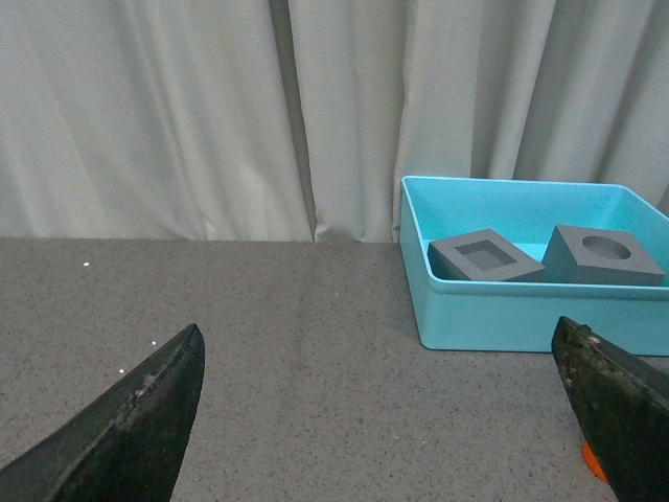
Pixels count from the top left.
the box at (461, 314) left or right of hand: right
the box at (461, 314) ahead of fingertips along the gripper's axis: 25 centimeters
